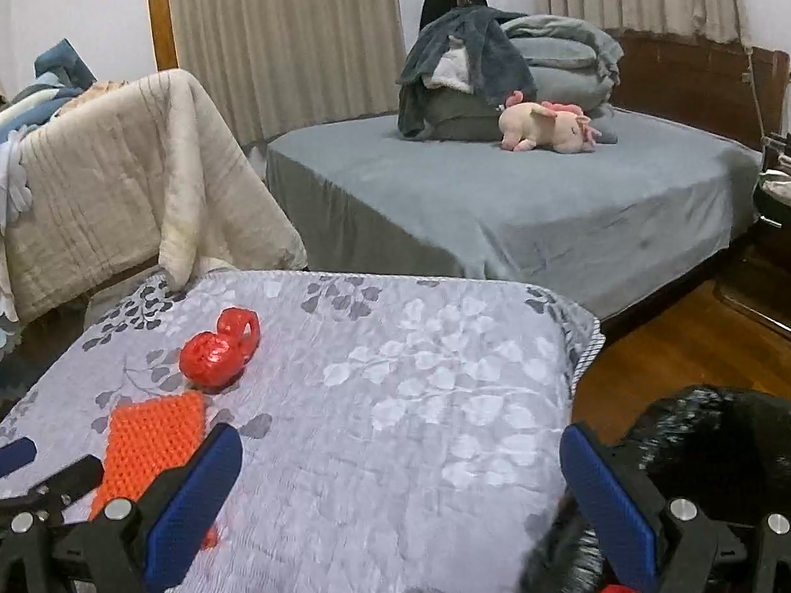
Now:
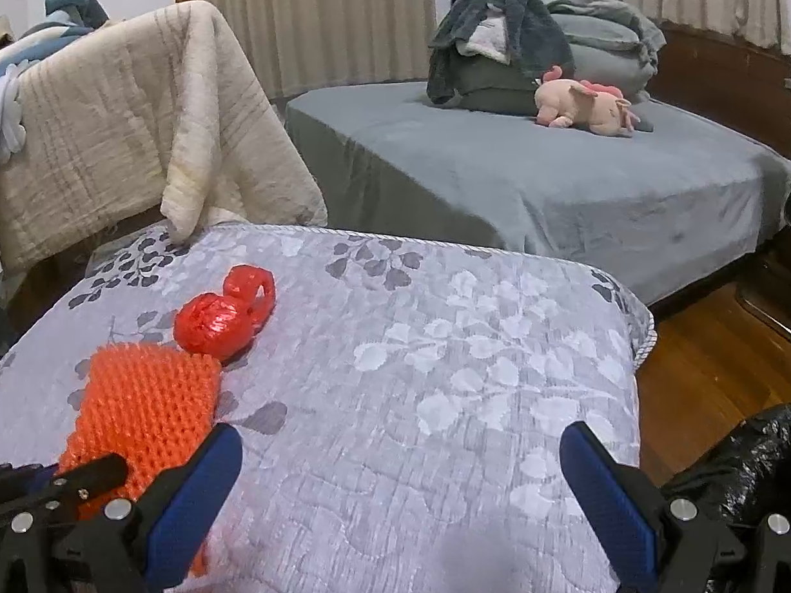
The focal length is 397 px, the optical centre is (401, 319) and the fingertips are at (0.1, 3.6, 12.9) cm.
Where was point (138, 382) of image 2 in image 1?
[153, 409]
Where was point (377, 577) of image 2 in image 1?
[339, 537]
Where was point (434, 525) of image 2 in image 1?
[383, 496]
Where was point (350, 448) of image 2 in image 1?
[319, 443]
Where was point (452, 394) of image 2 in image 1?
[399, 398]
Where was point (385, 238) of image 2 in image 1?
[350, 276]
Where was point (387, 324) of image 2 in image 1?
[350, 348]
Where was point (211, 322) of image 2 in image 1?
[209, 355]
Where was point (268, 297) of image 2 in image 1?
[254, 333]
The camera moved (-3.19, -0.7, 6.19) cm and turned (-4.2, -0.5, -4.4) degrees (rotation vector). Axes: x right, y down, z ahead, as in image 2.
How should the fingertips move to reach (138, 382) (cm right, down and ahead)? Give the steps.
Match in image 1: (153, 409)
Lens distortion: too large to triangulate
Depth by eye ~ 19.9 cm
Right of the camera ~ -15.9 cm
Down from the camera ~ 3.8 cm
Offset = (right, down, depth) - fingertips = (-15.9, 3.8, 19.9) - (0.1, 3.6, 12.9) = (-16.0, 0.2, 7.0) cm
Between the fingers? no
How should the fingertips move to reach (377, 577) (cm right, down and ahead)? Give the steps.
Match in image 1: (339, 537)
Lens distortion: too large to triangulate
Depth by eye ~ 14.6 cm
Right of the camera ~ -1.1 cm
Down from the camera ~ 11.3 cm
Offset = (right, down, depth) - fingertips = (-1.1, 11.3, 14.6) - (0.1, 3.6, 12.9) = (-1.2, 7.7, 1.7) cm
Between the fingers? no
